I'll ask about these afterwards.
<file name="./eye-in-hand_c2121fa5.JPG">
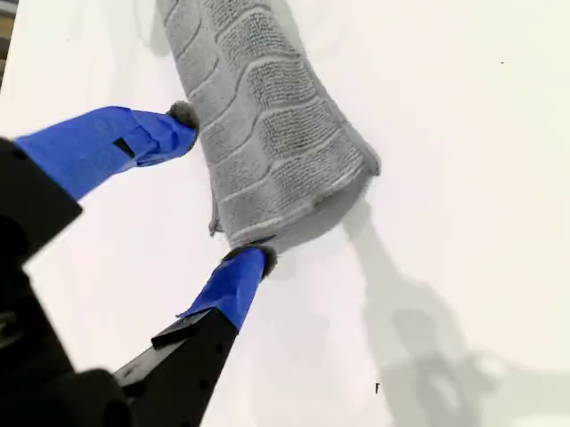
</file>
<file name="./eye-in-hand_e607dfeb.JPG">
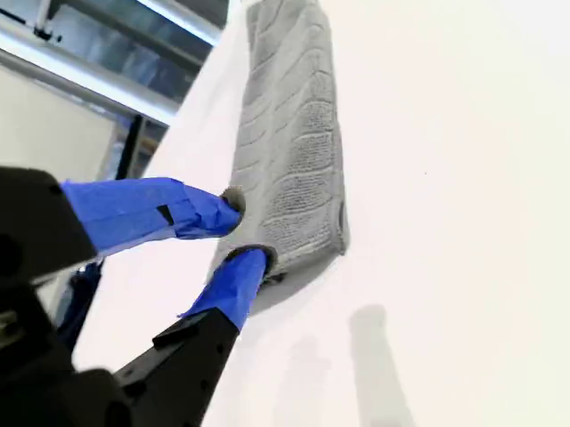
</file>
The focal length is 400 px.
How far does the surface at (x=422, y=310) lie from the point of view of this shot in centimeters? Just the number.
15.5
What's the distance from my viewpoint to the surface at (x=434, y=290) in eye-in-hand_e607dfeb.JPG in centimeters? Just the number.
15.5
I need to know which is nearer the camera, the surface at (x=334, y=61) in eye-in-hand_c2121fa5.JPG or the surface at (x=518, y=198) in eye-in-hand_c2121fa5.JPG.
surface at (x=518, y=198) in eye-in-hand_c2121fa5.JPG
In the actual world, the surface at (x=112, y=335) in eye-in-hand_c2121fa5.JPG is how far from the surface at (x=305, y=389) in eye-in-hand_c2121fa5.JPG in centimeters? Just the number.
16.7
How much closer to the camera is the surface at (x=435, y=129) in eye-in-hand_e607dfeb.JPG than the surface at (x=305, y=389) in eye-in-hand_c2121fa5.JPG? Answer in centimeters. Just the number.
2.7
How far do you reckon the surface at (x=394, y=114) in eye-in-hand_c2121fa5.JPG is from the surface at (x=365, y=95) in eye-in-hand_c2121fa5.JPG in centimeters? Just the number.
1.6
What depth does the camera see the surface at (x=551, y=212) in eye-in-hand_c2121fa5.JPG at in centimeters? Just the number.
15.5
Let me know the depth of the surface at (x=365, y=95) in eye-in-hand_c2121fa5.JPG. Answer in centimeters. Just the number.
18.2
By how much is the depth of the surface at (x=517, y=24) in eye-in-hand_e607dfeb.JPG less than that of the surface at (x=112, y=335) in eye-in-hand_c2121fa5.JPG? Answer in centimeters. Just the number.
12.5
